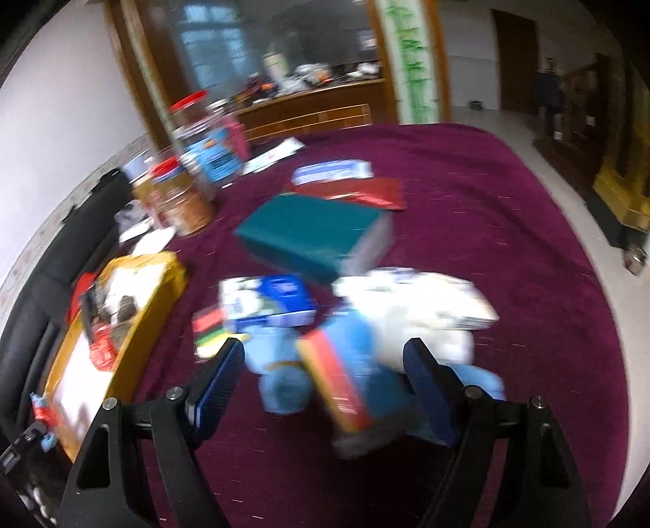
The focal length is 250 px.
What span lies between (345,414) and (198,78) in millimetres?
1802

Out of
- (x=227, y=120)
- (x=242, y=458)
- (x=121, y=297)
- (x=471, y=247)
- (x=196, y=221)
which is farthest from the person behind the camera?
(x=227, y=120)

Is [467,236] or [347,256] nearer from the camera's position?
[347,256]

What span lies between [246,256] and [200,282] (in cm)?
7.2

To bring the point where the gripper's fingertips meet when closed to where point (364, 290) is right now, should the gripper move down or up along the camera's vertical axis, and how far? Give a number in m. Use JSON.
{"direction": "up", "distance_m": 0.025}

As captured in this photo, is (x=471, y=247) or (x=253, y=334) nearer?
(x=253, y=334)

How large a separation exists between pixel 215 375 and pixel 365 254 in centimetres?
16.7

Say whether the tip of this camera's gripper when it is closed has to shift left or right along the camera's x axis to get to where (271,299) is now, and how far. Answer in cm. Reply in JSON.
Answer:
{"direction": "left", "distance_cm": 4.5}

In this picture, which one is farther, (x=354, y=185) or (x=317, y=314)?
(x=354, y=185)

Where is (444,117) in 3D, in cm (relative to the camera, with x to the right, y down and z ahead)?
(57.2, -74.1, 91.3)

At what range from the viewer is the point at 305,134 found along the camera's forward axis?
57.6 centimetres

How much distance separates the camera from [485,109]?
2.795m

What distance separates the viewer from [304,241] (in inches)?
8.75

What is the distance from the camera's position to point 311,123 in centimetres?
100.8

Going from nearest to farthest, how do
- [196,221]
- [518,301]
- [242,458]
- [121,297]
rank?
1. [242,458]
2. [518,301]
3. [121,297]
4. [196,221]

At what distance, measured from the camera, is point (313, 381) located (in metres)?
0.173

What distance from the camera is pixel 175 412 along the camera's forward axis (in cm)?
5.9

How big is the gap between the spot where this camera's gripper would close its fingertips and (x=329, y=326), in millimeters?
48

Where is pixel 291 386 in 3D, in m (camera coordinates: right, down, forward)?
(-0.023, 0.081, 0.165)

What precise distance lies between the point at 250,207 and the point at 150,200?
0.765ft

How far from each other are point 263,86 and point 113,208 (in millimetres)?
1046

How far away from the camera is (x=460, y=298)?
0.516 feet

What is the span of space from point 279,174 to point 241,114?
0.879 m

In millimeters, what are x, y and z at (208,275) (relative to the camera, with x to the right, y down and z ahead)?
(-152, 2, 305)

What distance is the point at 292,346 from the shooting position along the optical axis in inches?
7.20

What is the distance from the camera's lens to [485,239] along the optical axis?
0.240 m

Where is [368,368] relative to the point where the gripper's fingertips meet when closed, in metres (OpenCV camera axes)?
(0.028, 0.026, 0.027)
